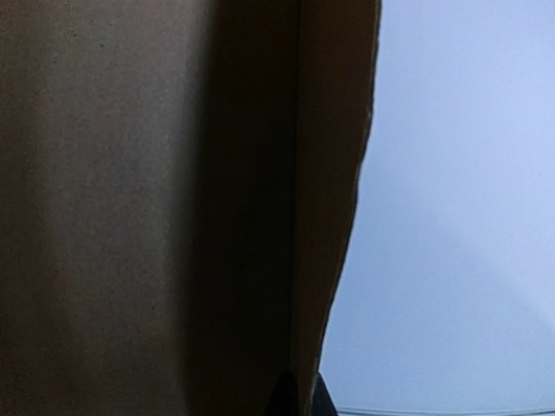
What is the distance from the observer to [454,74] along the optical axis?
1.746ft

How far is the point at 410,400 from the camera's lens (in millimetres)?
682

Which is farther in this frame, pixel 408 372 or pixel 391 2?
pixel 408 372

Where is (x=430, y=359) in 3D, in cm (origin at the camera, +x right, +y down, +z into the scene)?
(31.4, 31.7, 65.0)

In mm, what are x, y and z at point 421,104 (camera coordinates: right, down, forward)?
(246, -178, 558)

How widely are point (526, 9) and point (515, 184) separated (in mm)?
328

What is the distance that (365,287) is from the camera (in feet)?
2.14

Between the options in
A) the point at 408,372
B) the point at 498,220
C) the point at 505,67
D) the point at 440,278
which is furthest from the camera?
the point at 408,372

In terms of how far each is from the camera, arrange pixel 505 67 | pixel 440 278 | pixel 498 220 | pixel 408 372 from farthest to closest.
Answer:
pixel 408 372 → pixel 440 278 → pixel 498 220 → pixel 505 67

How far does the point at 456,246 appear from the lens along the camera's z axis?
1.946 feet

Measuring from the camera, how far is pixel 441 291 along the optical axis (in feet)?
2.02

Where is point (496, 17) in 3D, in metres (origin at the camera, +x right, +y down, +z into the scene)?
(0.387, -0.340, 0.486)

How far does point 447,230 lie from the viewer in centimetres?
59.1

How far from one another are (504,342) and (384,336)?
26.6 cm

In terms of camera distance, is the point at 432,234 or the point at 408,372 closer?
the point at 432,234

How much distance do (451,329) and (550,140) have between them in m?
0.41

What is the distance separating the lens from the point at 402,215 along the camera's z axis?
23.90 inches

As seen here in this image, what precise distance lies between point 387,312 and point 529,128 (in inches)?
17.33

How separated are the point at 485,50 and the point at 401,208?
32.6 centimetres

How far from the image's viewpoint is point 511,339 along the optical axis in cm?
59.7

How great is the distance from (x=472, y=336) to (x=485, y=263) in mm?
160

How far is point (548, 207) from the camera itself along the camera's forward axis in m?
0.53

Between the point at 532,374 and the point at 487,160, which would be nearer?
the point at 487,160
